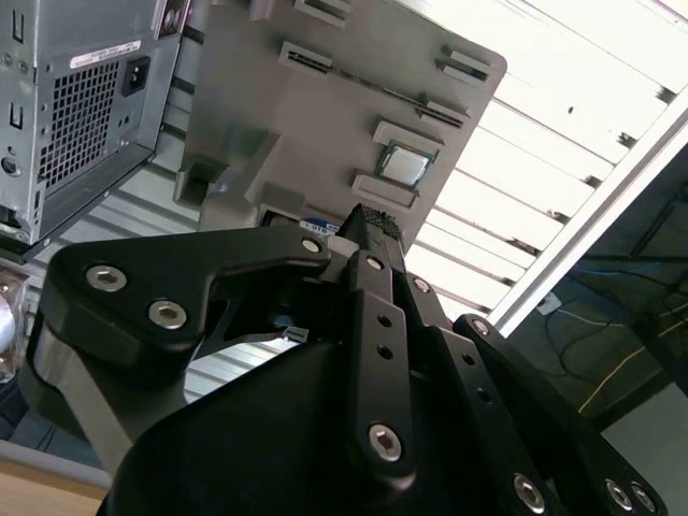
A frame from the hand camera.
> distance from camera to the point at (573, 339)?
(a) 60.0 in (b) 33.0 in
a
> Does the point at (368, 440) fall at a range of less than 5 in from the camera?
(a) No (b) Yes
b
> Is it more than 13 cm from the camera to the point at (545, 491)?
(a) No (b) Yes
a
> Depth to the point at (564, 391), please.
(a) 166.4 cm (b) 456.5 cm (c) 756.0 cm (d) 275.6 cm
a
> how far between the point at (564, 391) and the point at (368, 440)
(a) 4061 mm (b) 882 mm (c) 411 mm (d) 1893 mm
d
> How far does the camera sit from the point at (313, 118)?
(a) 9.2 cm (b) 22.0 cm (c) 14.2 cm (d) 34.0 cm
d
